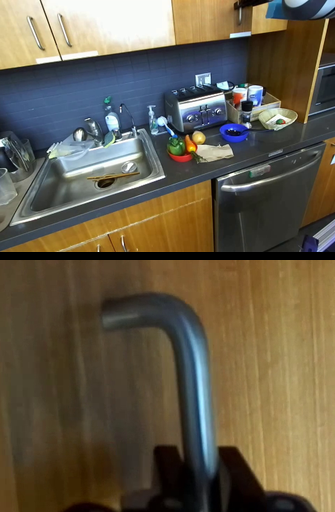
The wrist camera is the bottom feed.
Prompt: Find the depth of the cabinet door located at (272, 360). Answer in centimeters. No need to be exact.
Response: 25 cm

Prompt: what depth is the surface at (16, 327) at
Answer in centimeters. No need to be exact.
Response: 14 cm

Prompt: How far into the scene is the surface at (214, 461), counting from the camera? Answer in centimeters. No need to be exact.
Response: 15 cm

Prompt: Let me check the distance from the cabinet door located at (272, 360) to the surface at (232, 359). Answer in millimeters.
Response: 33 mm

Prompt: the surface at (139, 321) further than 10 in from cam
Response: No

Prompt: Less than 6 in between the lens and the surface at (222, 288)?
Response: No

